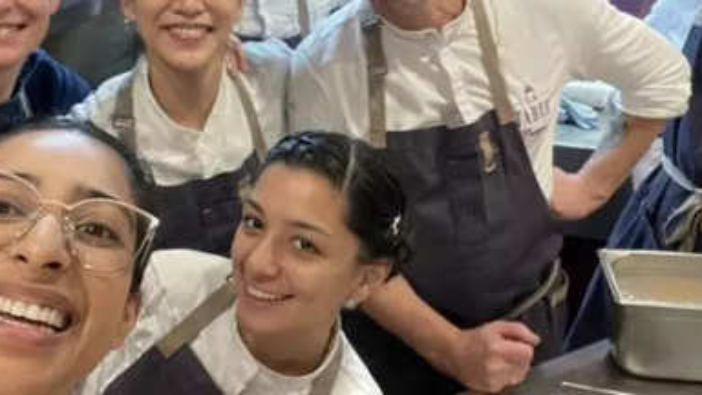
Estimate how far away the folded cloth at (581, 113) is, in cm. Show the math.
Edges: (559, 110), (599, 119)
Actual span ≈ 12.9 cm
Span in the image = √((599 − 559)² + (119 − 110)²) = 41 px
Focal length ≈ 860 px
Distance from the camera = focal length × actual span ÷ span in the image = 860 × 12.9 ÷ 41 = 270.6 cm
